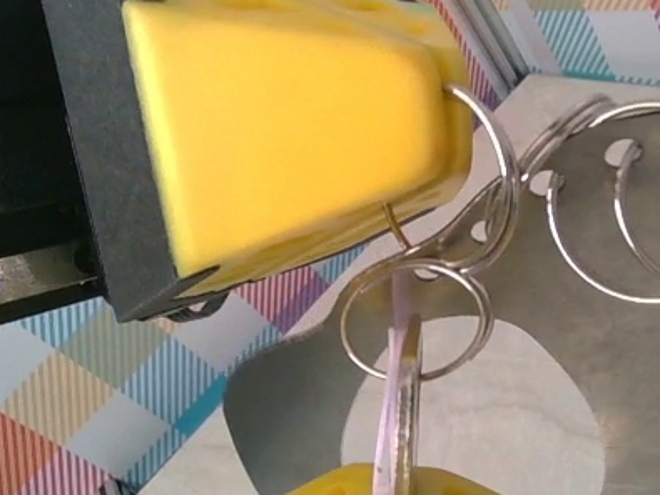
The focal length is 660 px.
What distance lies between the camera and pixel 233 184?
8.1cm

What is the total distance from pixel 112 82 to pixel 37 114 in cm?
4.4

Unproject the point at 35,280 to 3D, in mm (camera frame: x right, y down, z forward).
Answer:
(-58, 6, 134)

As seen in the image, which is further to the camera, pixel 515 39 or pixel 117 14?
pixel 515 39

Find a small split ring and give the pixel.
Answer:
(418,326)

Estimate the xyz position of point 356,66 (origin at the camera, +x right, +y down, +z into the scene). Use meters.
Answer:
(0.003, -0.021, 0.075)

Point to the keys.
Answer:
(395, 390)

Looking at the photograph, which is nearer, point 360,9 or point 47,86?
point 360,9

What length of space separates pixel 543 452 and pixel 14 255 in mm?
430

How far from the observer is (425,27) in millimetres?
89

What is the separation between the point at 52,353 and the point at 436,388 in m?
0.425

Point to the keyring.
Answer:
(654, 298)

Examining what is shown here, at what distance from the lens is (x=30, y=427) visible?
2.452ft

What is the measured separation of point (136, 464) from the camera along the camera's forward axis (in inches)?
32.20

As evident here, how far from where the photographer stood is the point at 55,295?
0.137 metres

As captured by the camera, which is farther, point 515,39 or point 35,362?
point 515,39

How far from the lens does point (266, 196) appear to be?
0.081 m

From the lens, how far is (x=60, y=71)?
10.5cm

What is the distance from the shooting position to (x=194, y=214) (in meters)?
0.083
